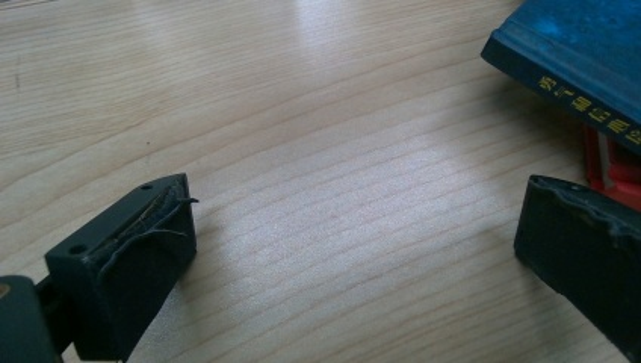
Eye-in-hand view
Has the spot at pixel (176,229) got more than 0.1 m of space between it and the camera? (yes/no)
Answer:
No.
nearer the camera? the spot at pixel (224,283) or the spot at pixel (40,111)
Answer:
It's the spot at pixel (224,283).
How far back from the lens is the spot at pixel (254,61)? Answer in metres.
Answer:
0.126 m, roughly.
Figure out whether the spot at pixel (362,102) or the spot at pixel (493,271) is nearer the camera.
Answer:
The spot at pixel (493,271).
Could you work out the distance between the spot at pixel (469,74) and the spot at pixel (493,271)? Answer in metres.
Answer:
Best guess: 0.072 m.
